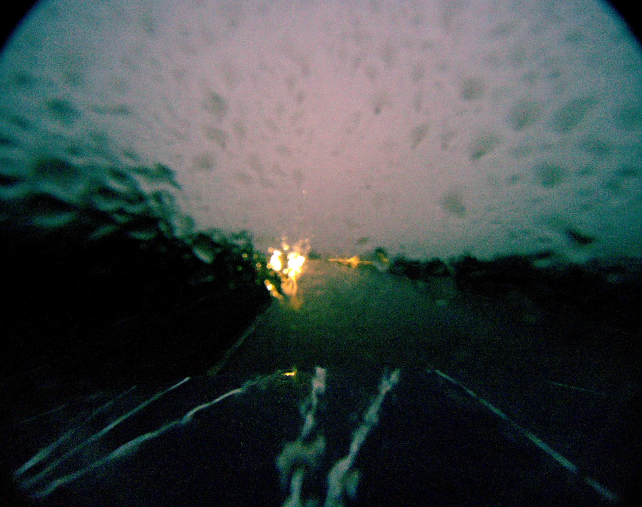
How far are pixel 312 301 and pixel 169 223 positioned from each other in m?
5.79

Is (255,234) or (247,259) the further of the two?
(255,234)

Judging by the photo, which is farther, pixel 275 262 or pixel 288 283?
pixel 275 262

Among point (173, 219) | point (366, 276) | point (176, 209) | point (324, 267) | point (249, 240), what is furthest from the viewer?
point (249, 240)

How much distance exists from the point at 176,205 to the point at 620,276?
233 feet

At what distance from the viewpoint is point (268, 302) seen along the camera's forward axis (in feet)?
27.7

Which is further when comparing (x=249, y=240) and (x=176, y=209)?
(x=249, y=240)

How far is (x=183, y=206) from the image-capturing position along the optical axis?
30.5ft

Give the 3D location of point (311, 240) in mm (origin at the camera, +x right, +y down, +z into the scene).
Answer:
(-147, -214, 3075)

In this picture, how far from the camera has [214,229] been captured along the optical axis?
13263 mm

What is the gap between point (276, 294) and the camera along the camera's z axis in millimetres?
10101

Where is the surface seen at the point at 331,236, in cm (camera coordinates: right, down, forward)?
(12, -27, 309)

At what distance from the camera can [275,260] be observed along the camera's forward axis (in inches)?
2553

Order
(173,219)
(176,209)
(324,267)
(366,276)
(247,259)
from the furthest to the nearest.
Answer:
(247,259) > (324,267) > (366,276) > (176,209) > (173,219)

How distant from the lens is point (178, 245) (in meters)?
8.37

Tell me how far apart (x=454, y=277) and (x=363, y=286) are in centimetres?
390

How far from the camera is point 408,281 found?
11937 millimetres

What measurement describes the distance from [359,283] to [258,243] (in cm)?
2381

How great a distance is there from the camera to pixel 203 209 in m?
11.0

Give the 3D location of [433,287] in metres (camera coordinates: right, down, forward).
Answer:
(4.89, 1.38, 9.92)

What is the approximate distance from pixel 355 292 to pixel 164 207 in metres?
7.82

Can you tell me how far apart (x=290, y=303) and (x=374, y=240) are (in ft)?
17.3

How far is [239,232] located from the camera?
29.0 meters
